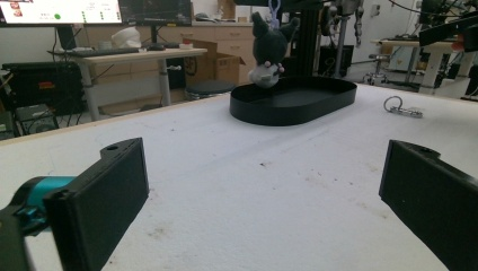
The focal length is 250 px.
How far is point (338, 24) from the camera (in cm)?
362.0
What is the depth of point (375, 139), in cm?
32.5
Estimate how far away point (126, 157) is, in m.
0.081
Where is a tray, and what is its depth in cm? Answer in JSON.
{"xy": [301, 98], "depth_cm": 51.1}
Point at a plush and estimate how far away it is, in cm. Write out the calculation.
Location: (273, 38)
Endpoints: (265, 87), (273, 29)
Apparent size = √((273 - 265)² + (87 - 29)²) = 59 px
Real size ≈ 10.6 cm
Distance = focal length · real size / apparent size = 250 · 10.6 / 59 = 44.9 cm
